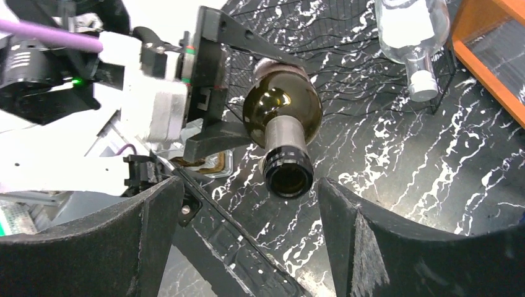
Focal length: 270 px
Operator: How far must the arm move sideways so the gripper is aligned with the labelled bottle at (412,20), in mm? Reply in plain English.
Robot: My estimate is 233 mm right.
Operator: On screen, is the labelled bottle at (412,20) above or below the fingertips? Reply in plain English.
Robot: The labelled bottle at (412,20) appears above the fingertips in the picture.
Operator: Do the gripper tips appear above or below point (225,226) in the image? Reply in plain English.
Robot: The gripper tips appear above point (225,226) in the image.
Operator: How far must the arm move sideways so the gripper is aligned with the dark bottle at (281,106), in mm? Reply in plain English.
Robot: My estimate is 24 mm right.
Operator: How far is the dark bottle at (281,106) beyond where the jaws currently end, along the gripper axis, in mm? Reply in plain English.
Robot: Something like 82 mm.
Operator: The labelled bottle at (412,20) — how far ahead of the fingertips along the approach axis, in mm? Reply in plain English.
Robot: Roughly 314 mm ahead of the tips.
